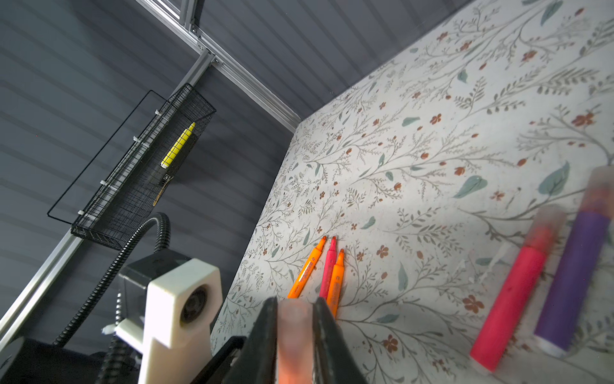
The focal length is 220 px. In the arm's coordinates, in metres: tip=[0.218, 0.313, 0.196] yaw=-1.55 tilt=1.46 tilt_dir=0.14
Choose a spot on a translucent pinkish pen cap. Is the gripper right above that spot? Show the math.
Translucent pinkish pen cap: at (548, 220)
Going straight down, the gripper lands at: (293, 310)
Offset right in the picture ≈ 0.115 m
Offset up in the picture ≈ 0.074 m
Picture right, in the arm's axes = (cos(yaw), sin(yaw)) = (cos(-1.55), sin(-1.55)) = (0.021, -1.000)
Picture up, in the arm's axes = (-sin(yaw), cos(yaw)) = (1.000, 0.021)
Move = offset right × picture right + offset up × picture up = 0.115 × (0.021, -1.000) + 0.074 × (1.000, 0.021) = (0.076, -0.113) m
Target = tip + move = (0.218, 0.313) + (0.076, -0.113) = (0.294, 0.200) m
Length of the move = √(0.076² + (-0.113)²) = 0.136 m
Lined up (within 0.02 m)? 0.136 ≥ 0.02, so no
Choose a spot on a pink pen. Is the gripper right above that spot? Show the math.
Pink pen: at (331, 255)
Going straight down, the gripper lands at: (293, 310)
Offset right in the picture ≈ -0.100 m, ignoring height (the point only appears right of the landing spot because of the viewpoint)
Offset up in the picture ≈ 0.166 m
Picture right, in the arm's axes = (cos(yaw), sin(yaw)) = (cos(-1.55), sin(-1.55)) = (0.021, -1.000)
Picture up, in the arm's axes = (-sin(yaw), cos(yaw)) = (1.000, 0.021)
Move = offset right × picture right + offset up × picture up = -0.100 × (0.021, -1.000) + 0.166 × (1.000, 0.021) = (0.164, 0.103) m
Target = tip + move = (0.218, 0.313) + (0.164, 0.103) = (0.382, 0.416) m
Length of the move = √(0.164² + 0.103²) = 0.194 m
Lined up (within 0.02 m)? 0.194 ≥ 0.02, so no
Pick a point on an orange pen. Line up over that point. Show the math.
Orange pen: at (299, 284)
Going straight down, the gripper lands at: (293, 310)
Offset right in the picture ≈ -0.179 m, ignoring height (the point only appears right of the landing spot because of the viewpoint)
Offset up in the picture ≈ 0.158 m
Picture right, in the arm's axes = (cos(yaw), sin(yaw)) = (cos(-1.55), sin(-1.55)) = (0.021, -1.000)
Picture up, in the arm's axes = (-sin(yaw), cos(yaw)) = (1.000, 0.021)
Move = offset right × picture right + offset up × picture up = -0.179 × (0.021, -1.000) + 0.158 × (1.000, 0.021) = (0.154, 0.182) m
Target = tip + move = (0.218, 0.313) + (0.154, 0.182) = (0.372, 0.495) m
Length of the move = √(0.154² + 0.182²) = 0.238 m
Lined up before moving (within 0.02 m)? 0.238 ≥ 0.02, so no
